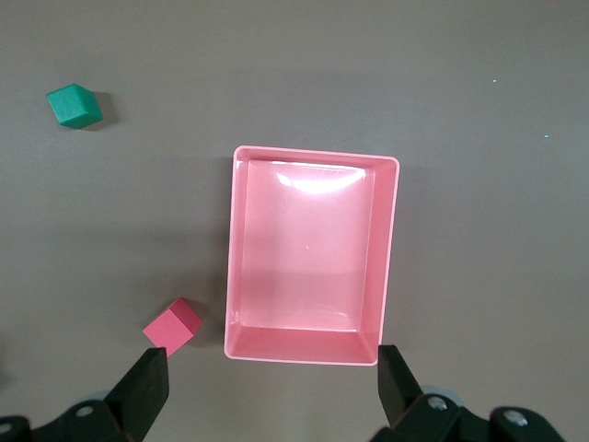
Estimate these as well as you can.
Q: Depth-wise, which is further back, the surface at <15, 383> or the pink bin?
A: the surface at <15, 383>
